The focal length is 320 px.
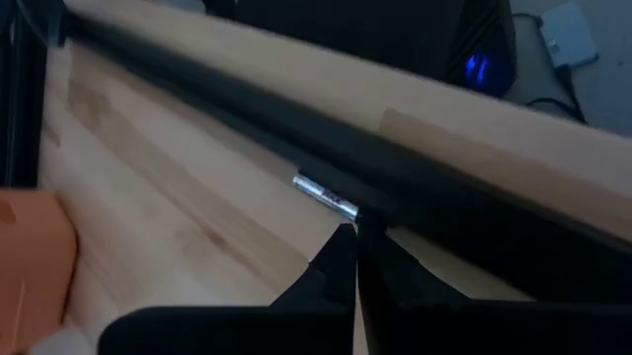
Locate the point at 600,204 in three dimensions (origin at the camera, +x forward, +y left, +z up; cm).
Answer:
(8.2, -7.3, -0.7)

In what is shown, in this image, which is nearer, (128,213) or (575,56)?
(128,213)

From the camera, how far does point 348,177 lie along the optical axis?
10.6 cm

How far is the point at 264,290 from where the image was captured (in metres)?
0.156

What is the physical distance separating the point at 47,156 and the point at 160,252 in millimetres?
221

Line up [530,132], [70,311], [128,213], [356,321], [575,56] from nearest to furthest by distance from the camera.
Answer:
[530,132]
[356,321]
[128,213]
[70,311]
[575,56]

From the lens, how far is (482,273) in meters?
0.100

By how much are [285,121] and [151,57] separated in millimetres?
102

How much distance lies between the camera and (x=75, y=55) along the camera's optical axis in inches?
10.83

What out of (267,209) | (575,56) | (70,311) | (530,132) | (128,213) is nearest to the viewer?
(530,132)

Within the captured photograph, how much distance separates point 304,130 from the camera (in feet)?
0.375

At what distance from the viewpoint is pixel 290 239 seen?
0.145m

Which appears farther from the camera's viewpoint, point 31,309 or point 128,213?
point 31,309

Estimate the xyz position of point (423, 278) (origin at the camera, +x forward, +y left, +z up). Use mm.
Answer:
(66, -21, -20)

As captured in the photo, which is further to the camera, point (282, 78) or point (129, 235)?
point (129, 235)

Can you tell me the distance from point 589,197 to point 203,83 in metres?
0.147

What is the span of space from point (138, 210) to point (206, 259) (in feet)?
0.258

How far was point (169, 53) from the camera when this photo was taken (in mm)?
166

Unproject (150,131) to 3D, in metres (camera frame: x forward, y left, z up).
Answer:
(0.210, 0.110, 0.031)

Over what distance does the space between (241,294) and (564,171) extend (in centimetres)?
14.6

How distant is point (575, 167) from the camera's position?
0.084 meters

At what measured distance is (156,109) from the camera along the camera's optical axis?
0.204 m

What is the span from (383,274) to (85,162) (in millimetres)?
297
